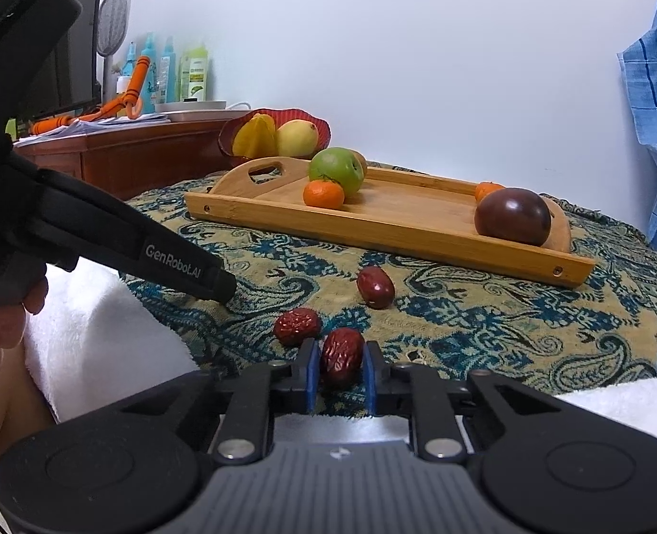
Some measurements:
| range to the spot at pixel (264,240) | 0.306 m |
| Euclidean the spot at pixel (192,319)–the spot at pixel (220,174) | 0.517 m |
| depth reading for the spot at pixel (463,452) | 0.055 m |
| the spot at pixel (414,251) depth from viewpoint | 0.278 m |
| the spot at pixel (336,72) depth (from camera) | 0.762 m |
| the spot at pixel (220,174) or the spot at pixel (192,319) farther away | The spot at pixel (220,174) |
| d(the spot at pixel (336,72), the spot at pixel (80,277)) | 0.746 m |
